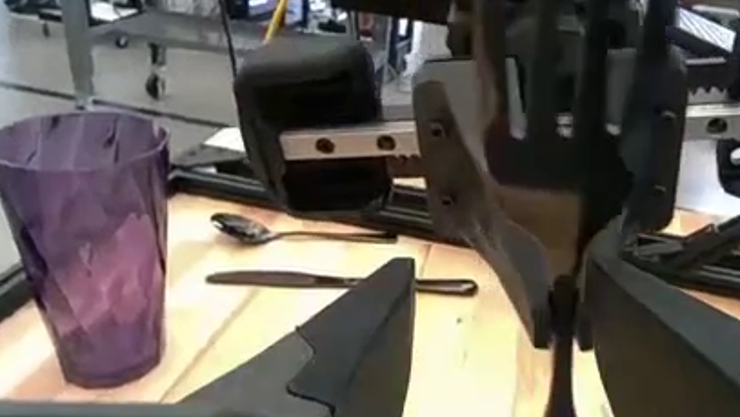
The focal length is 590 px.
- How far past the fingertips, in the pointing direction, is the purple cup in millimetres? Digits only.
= 194
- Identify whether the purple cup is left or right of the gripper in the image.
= left
